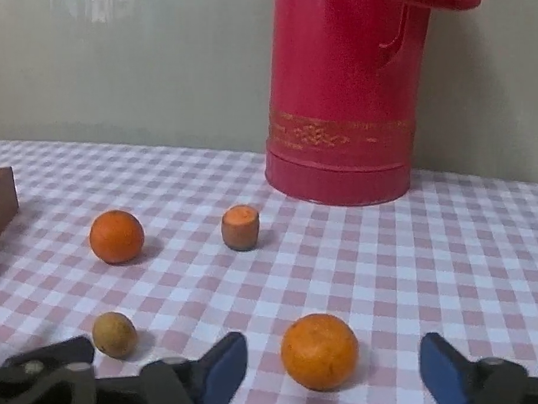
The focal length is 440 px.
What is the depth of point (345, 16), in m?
0.33
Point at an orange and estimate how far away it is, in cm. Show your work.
Position in the image: (320, 347)
Endpoints: (281, 352), (358, 352)
Apparent span = 358 - 281 = 77 px
Physical span ≈ 3.8 cm
Depth = focal length × physical span / apparent span = 440 × 3.8 / 77 = 21.7 cm
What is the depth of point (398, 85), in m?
0.37
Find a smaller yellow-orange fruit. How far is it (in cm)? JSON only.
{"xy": [114, 333], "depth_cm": 21.0}
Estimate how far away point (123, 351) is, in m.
0.21
